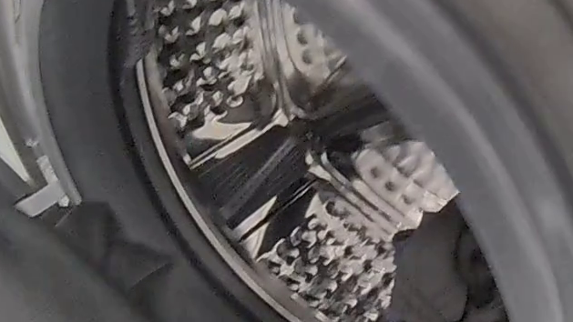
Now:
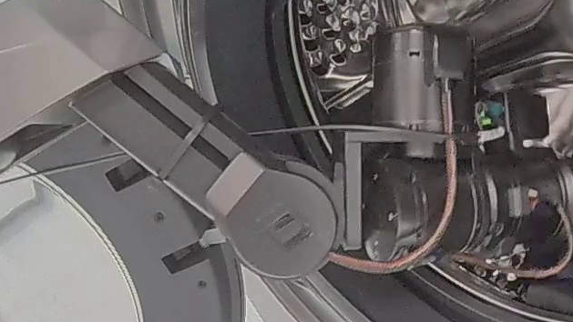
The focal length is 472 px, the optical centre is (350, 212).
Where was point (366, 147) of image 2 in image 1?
moved
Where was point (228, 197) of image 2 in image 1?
moved
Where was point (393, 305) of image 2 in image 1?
out of view
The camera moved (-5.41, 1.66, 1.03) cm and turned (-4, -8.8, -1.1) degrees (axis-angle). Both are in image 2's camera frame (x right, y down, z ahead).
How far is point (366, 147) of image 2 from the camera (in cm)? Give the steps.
Same point in image 1: it moved, so can't triangulate
Depth ≈ 23.7 cm
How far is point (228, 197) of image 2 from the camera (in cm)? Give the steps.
Same point in image 1: it moved, so can't triangulate
Depth ≈ 21.6 cm
